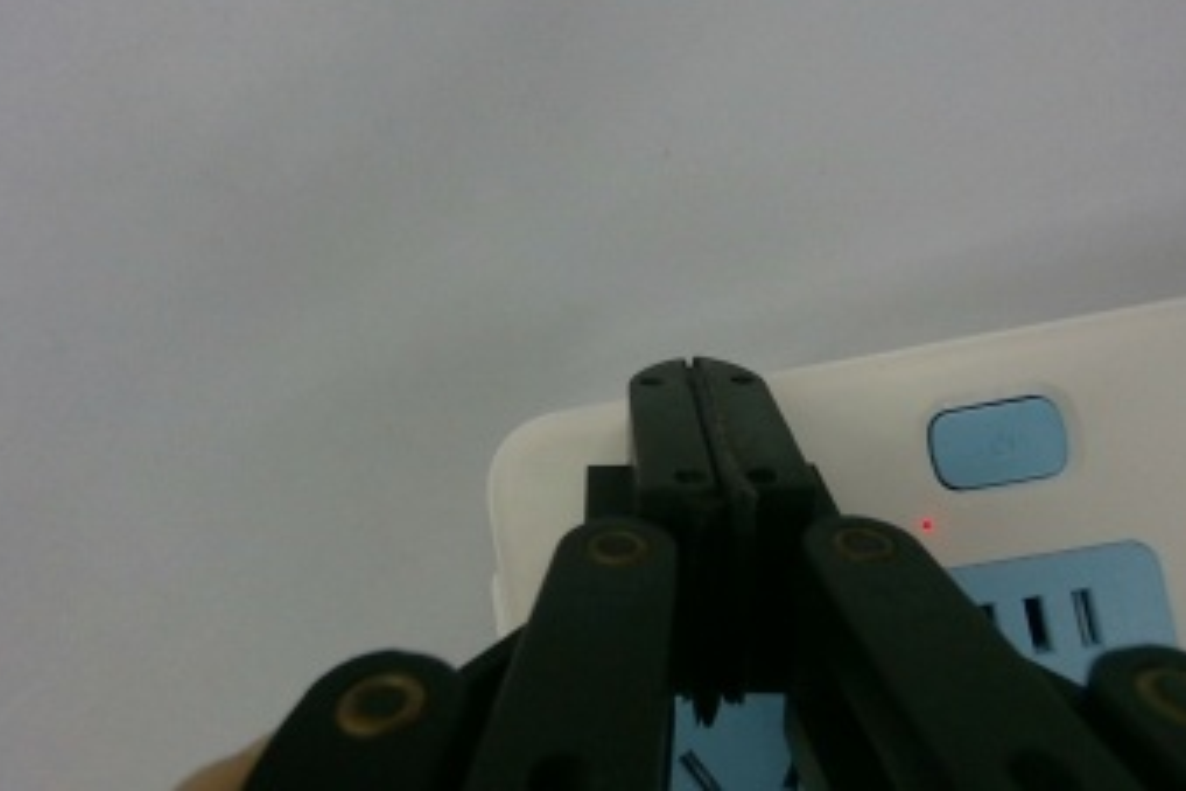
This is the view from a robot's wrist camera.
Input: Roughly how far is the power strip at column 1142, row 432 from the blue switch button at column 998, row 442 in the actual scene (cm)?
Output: around 2 cm
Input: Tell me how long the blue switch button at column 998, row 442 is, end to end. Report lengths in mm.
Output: around 18 mm
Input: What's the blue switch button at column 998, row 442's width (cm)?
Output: around 1 cm
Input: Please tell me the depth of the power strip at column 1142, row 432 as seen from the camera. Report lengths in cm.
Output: around 10 cm
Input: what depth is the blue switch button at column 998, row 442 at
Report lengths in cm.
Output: around 11 cm
